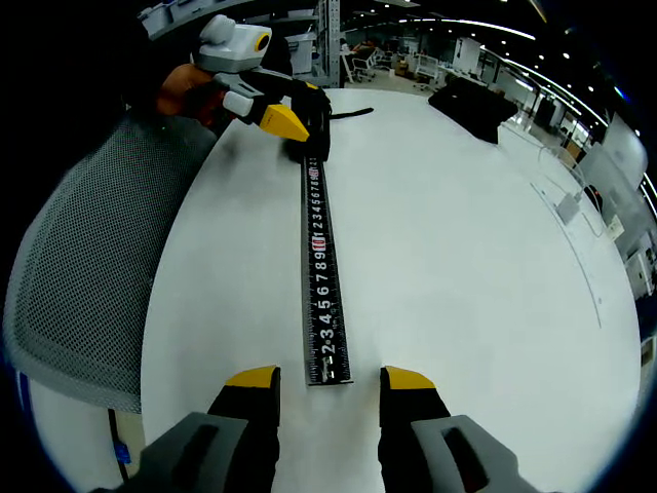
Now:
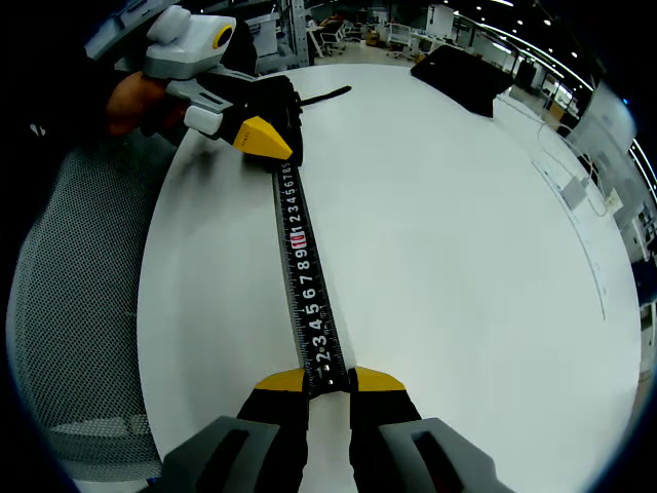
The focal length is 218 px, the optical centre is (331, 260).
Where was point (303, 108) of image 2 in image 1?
[331, 121]
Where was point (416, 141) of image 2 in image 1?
[425, 158]
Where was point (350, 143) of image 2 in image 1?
[369, 154]
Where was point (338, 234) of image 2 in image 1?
[352, 219]
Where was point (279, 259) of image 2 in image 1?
[301, 233]
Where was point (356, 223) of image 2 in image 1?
[368, 213]
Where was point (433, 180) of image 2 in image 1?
[436, 188]
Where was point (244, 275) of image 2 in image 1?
[269, 242]
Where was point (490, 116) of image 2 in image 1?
[495, 142]
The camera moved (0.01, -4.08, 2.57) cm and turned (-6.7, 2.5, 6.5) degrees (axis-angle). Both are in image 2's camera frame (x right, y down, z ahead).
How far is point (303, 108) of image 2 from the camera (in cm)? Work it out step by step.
In image 1: (331, 121)
Lens distortion: too large to triangulate
Depth by eye ≈ 24.5 cm
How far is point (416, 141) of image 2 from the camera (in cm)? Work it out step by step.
In image 1: (425, 158)
Lens distortion: too large to triangulate
Depth by eye ≈ 20.6 cm
